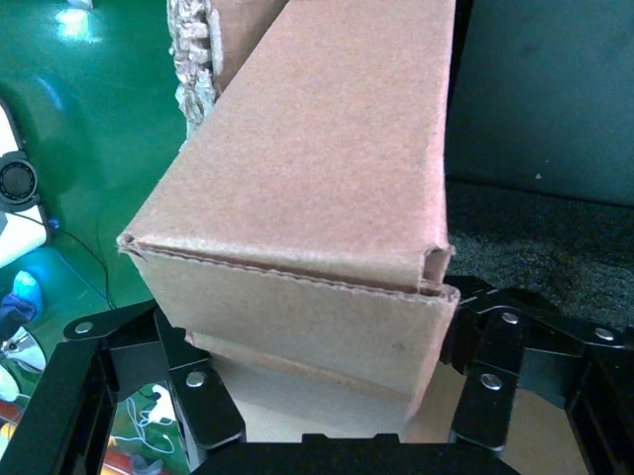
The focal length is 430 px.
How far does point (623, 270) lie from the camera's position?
27.0cm

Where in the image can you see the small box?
[318,207]

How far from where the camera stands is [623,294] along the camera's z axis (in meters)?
0.27

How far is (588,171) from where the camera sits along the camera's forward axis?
341mm

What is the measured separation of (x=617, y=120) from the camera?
31.7 cm

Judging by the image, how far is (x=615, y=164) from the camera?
0.33m

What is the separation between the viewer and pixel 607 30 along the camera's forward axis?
29.3cm

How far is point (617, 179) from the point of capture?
0.34 metres

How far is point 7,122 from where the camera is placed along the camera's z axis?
1445mm
